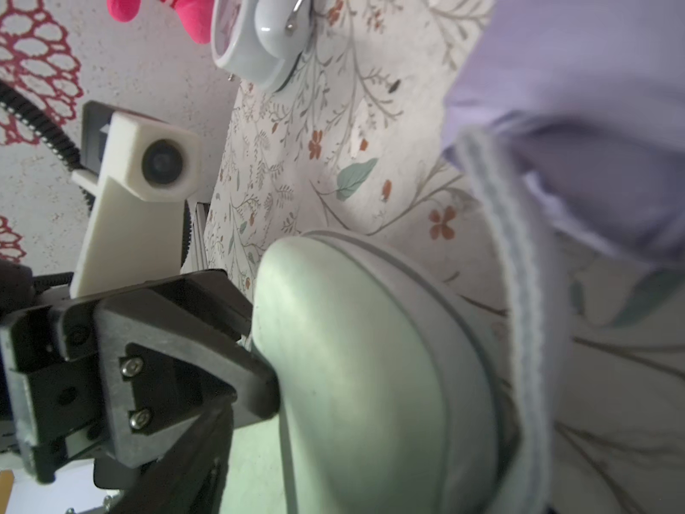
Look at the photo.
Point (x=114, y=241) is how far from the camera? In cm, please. 12.7cm
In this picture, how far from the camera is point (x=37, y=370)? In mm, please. 101mm
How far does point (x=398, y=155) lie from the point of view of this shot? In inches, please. 4.9in
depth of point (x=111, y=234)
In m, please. 0.125m
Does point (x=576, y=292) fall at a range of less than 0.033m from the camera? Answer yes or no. No
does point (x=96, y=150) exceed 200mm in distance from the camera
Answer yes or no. No
